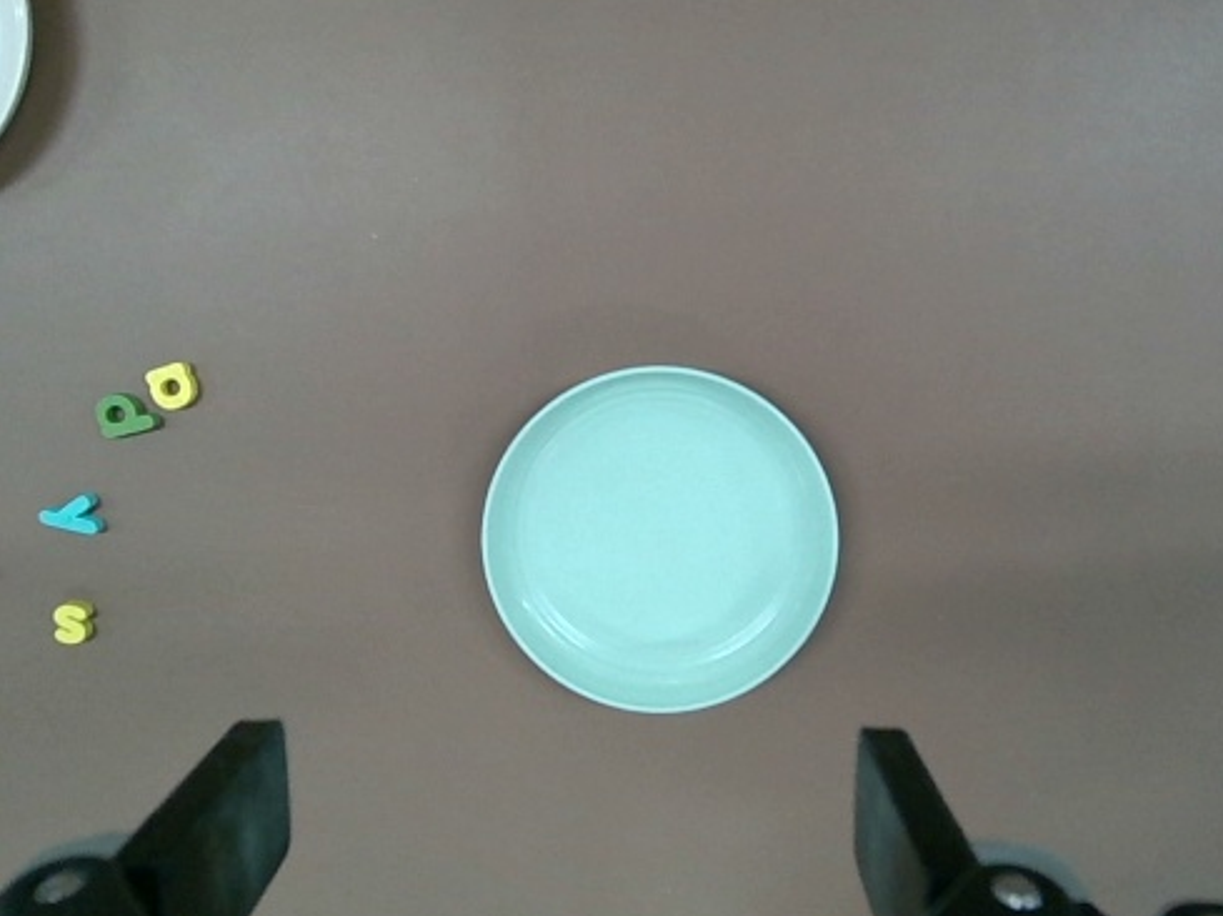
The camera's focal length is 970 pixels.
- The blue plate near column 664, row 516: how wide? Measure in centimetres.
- Approximately 19.7 cm
